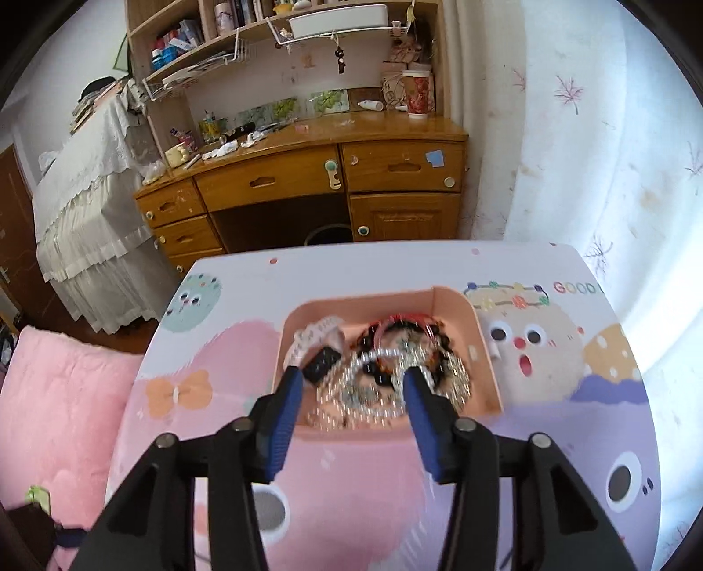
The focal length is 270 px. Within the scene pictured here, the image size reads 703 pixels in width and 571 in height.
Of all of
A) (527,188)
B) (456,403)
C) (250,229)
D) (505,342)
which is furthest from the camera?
(250,229)

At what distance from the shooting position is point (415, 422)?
0.302 feet

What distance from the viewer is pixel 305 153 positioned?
64.6 cm

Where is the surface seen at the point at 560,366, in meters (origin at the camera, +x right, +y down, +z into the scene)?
(0.222, 0.068, 0.218)

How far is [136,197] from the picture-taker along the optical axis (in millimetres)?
736

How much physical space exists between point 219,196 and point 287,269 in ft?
1.987

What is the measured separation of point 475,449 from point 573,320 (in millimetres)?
302

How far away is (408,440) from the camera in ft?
0.668

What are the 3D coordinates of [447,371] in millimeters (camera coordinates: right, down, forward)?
(85, 62, 225)

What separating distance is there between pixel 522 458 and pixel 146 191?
115.0 cm

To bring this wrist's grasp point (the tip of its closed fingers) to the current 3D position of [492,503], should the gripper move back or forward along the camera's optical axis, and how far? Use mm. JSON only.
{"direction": "back", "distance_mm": 86}

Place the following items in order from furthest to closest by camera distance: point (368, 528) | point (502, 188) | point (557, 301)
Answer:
point (502, 188) > point (557, 301) > point (368, 528)

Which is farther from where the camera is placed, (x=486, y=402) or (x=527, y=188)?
(x=527, y=188)

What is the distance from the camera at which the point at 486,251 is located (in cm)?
34.6

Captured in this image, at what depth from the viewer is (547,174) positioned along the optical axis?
0.306 m

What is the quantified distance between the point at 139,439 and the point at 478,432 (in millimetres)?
351

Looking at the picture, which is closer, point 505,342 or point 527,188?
point 505,342

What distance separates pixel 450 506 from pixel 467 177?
2.528 ft

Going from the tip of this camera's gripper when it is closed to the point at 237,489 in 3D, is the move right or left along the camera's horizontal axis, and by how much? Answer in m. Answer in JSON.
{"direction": "left", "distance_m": 0.029}

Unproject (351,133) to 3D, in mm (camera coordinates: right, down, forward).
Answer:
(-3, -445, 609)

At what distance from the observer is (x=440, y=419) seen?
0.080 m

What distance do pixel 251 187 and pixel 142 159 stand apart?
65.9cm

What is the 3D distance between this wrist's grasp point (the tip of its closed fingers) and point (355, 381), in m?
0.115

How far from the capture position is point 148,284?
3.188 feet

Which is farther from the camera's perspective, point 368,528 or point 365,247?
point 365,247

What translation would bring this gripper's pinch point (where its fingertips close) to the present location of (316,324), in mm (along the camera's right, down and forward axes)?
(-32, -17, 101)

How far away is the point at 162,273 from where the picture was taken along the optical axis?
40.65 inches
